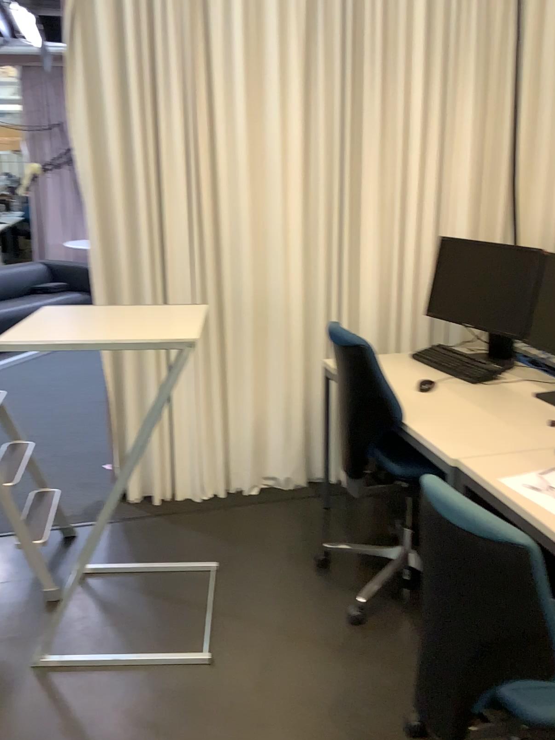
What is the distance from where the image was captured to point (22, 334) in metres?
2.27

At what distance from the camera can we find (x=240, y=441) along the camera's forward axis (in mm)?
3627

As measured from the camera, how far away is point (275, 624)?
263 centimetres

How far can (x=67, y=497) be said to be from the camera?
12.0 ft

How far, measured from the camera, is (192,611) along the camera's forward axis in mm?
2677

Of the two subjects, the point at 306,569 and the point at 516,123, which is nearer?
the point at 306,569

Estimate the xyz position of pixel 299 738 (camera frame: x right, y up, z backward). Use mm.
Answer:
(62, -1051, -2112)

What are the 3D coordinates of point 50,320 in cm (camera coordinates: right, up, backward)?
(-73, 16, -236)

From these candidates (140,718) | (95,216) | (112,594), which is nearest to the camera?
(140,718)

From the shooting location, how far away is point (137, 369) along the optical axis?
3.48 meters

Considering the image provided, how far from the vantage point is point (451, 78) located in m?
3.36

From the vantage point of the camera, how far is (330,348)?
2.59 m

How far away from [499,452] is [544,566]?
490 mm

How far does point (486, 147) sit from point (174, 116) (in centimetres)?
149

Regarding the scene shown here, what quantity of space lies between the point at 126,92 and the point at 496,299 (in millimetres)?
1758

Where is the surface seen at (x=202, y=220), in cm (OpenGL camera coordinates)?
(-34, 67, -329)

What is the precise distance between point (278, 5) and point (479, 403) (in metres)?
1.87

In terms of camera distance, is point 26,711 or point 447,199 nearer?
point 26,711

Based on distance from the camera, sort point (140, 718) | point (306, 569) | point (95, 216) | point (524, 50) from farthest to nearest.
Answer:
1. point (524, 50)
2. point (95, 216)
3. point (306, 569)
4. point (140, 718)

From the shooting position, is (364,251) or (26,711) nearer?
(26,711)

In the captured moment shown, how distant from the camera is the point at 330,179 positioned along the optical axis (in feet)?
11.0

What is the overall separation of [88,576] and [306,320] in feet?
4.98

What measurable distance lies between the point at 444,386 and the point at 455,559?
137 cm
